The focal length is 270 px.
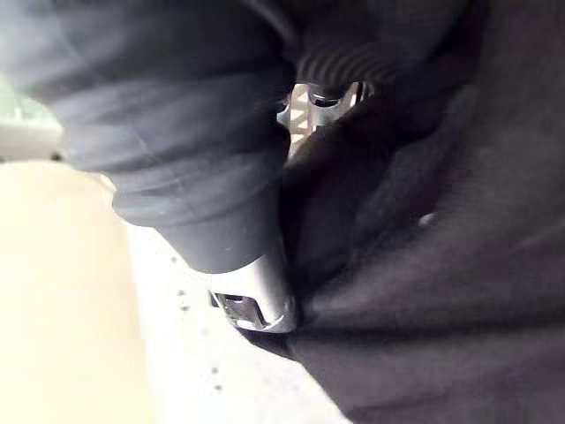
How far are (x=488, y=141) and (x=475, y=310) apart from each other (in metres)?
0.044

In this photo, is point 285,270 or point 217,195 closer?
point 217,195

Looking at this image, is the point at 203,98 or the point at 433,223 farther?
the point at 433,223

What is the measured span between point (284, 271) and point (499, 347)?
0.061 meters

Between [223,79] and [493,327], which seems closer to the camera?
[223,79]

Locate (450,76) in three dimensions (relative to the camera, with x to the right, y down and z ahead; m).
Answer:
(0.051, -0.042, 0.077)

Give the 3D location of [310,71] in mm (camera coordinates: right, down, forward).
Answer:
(10, -41, 73)

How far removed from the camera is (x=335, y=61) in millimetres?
71

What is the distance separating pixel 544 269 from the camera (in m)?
0.063

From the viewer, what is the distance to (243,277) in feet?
0.242

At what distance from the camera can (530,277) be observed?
0.212ft

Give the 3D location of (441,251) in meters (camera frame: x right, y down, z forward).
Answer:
(0.043, 0.008, 0.069)

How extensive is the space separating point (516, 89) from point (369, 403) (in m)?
0.105

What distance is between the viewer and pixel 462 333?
74 mm

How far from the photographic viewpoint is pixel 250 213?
63mm

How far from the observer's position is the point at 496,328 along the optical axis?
70mm

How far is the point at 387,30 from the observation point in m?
0.069

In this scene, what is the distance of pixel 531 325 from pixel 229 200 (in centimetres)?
8.2

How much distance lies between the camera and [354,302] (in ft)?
0.264

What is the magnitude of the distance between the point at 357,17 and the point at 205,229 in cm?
6.2
